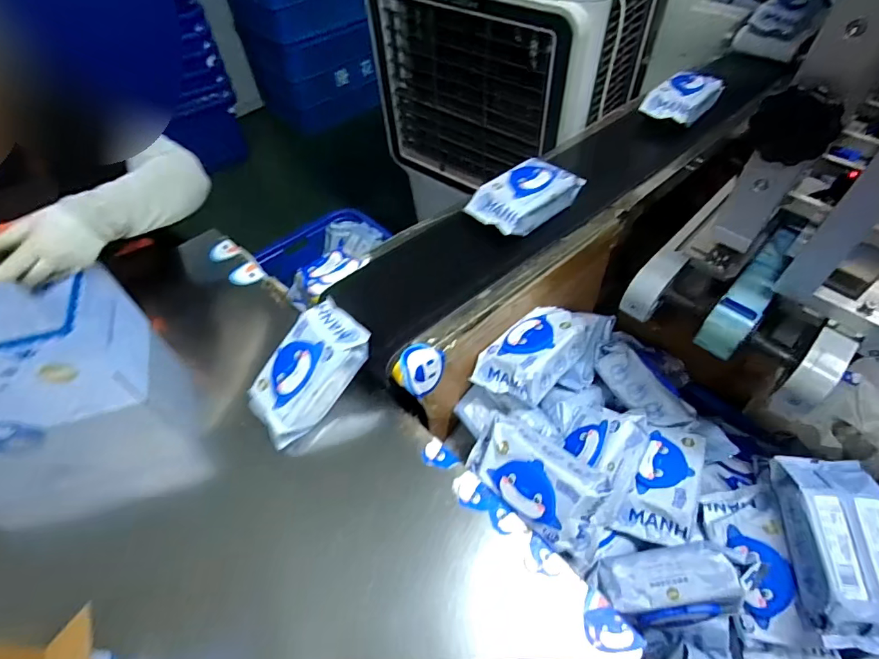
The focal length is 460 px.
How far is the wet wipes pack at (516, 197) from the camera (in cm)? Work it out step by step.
Edges: (463, 209), (585, 180)
Real span ≈ 23.8 cm
Span in the image = sqrt((585 - 463)^2 + (209 - 180)^2) = 125 px
Depth = focal length * real span / span in the image = 460 * 23.8 / 125 = 87.6 cm
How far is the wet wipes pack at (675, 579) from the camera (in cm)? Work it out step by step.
Edges: (599, 588), (755, 566)
Real span ≈ 19.6 cm
Span in the image = sqrt((755 - 599)^2 + (588 - 566)^2) = 158 px
Depth = focal length * real span / span in the image = 460 * 19.6 / 158 = 57.1 cm
